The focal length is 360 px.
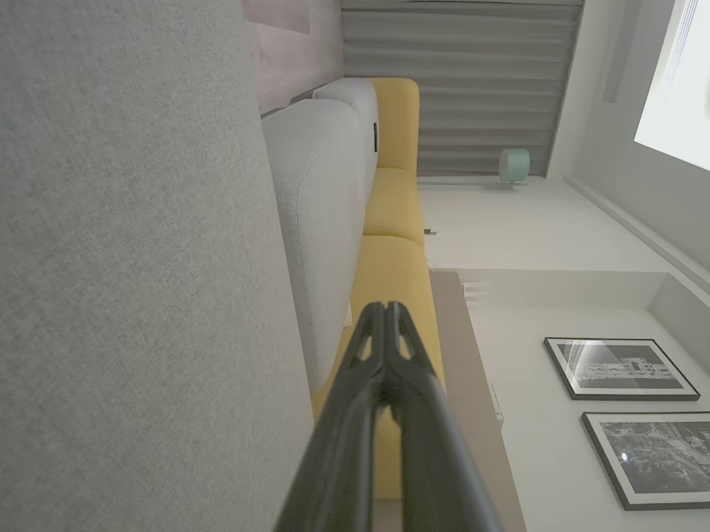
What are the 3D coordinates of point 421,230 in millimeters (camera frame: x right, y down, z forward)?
(376, -202, 2022)

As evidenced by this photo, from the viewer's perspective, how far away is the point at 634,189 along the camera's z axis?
8.770ft

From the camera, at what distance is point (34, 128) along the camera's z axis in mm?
134

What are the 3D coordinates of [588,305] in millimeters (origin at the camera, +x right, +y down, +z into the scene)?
(1470, 248, 2152)

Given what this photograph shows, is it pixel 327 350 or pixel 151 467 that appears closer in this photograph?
pixel 151 467

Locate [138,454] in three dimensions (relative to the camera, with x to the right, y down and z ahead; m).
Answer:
(-0.109, 0.095, 0.182)

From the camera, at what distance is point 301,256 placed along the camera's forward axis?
68.9cm

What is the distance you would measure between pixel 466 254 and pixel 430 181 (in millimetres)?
1603

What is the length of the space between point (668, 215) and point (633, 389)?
1.445 metres

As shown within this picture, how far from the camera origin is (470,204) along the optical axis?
10.109ft

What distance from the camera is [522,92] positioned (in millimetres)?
3390

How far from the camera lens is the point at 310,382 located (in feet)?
2.795

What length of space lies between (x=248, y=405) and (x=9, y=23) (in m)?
0.269

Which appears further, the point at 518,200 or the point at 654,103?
the point at 518,200

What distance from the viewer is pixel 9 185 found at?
126 mm

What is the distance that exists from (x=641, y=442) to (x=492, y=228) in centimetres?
164.2

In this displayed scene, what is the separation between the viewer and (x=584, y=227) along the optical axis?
2.608 metres

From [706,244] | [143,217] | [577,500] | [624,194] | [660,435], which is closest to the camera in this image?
[143,217]

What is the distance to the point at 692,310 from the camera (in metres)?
1.778

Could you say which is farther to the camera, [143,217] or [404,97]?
[404,97]

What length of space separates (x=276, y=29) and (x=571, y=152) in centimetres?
322.1

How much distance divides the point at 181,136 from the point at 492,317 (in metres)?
2.164

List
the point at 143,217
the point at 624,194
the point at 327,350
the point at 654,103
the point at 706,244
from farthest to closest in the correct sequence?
1. the point at 624,194
2. the point at 654,103
3. the point at 706,244
4. the point at 327,350
5. the point at 143,217
